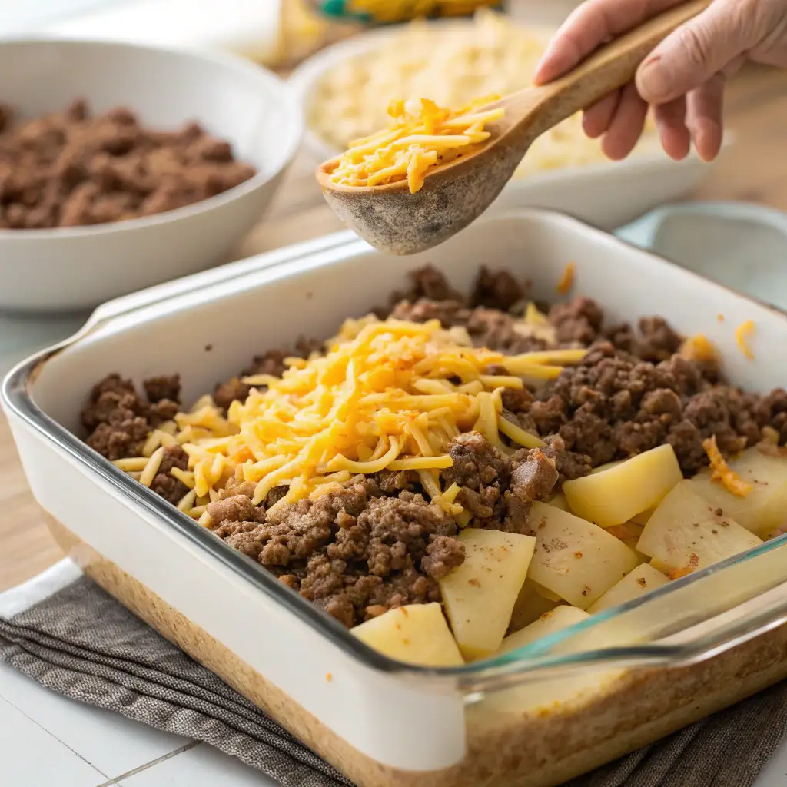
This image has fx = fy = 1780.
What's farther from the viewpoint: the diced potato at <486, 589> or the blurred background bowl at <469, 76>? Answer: The blurred background bowl
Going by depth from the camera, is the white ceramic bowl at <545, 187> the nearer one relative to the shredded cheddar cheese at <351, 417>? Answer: No
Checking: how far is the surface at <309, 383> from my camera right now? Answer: About 723 millimeters
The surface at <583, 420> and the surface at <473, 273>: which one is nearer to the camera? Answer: The surface at <583, 420>
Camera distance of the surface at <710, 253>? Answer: About 939 millimeters
